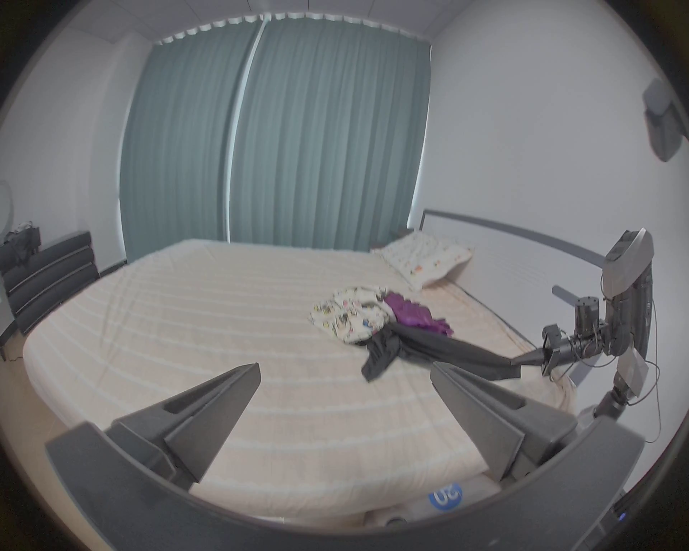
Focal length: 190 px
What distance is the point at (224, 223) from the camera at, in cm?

157.7 cm

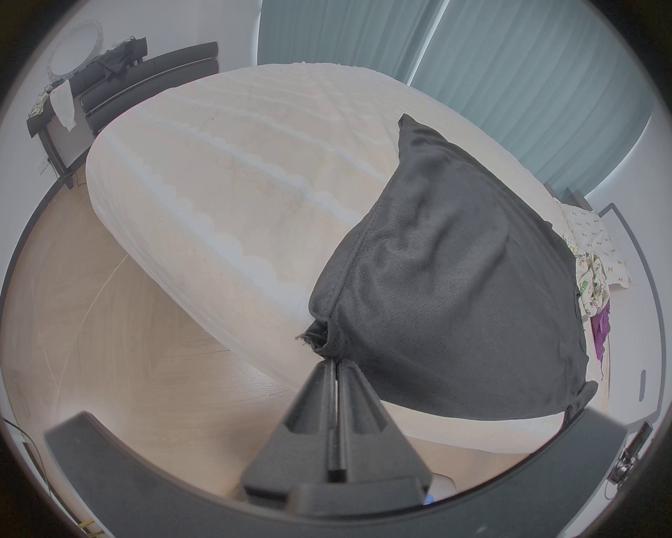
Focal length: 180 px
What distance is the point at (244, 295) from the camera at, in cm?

10.5 cm

